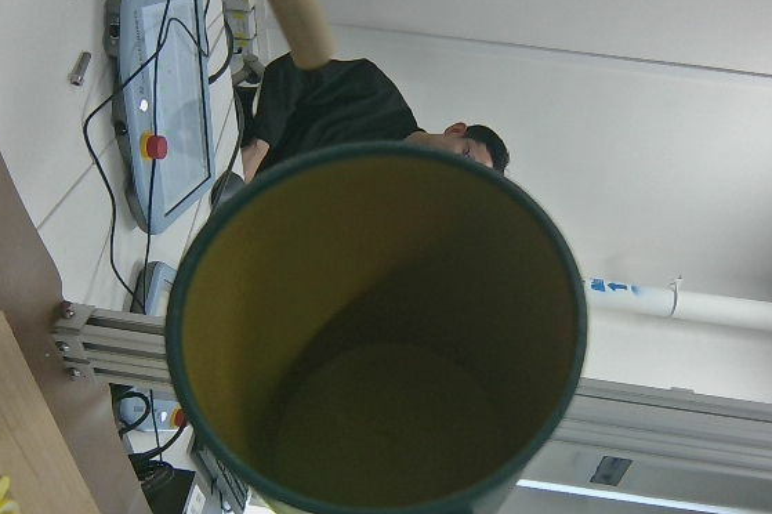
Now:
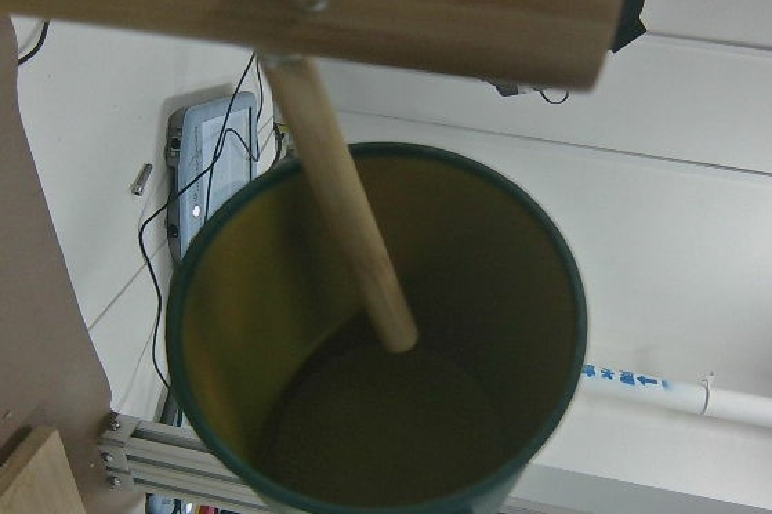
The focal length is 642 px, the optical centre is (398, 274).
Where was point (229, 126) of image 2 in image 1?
[173, 14]
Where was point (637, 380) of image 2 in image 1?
[607, 287]
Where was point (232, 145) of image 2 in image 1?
[178, 36]
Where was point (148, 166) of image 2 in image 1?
[86, 54]
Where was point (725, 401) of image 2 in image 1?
[693, 303]
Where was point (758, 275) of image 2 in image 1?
[726, 177]
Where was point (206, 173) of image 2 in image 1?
[150, 62]
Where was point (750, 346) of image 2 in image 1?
[717, 248]
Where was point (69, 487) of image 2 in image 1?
[23, 373]
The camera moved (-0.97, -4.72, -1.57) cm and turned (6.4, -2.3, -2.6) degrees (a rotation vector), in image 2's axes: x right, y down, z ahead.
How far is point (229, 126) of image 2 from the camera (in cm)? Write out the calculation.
In image 1: (173, 14)
Lens distortion: small
Without the rotation = (173, 14) rotated by (-6.4, 2.3, 2.6) degrees = (219, 88)
Disparity in y = 88 - 126 = -38 px
Pixels from centre = 88 - 274 = -186 px
Depth = (focal length * move down - pixels from centre * move ahead) / disparity = (642 * (-4.72) - (-186) * (-1.57)) / (-38) = (-3030.24 - 292.02) / (-38) = -3322.26 / (-38) = 87.4 cm
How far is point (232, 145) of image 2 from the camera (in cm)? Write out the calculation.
In image 1: (178, 36)
Lens distortion: small
Without the rotation = (178, 36) rotated by (-6.4, 2.3, 2.6) degrees = (222, 108)
Disparity in y = 108 - 145 = -37 px
Pixels from centre = 108 - 274 = -166 px
Depth = (focal length * move down - pixels from centre * move ahead) / disparity = (642 * (-4.72) - (-166) * (-1.57)) / (-37) = (-3030.24 - 260.62) / (-37) = -3290.86 / (-37) = 88.9 cm
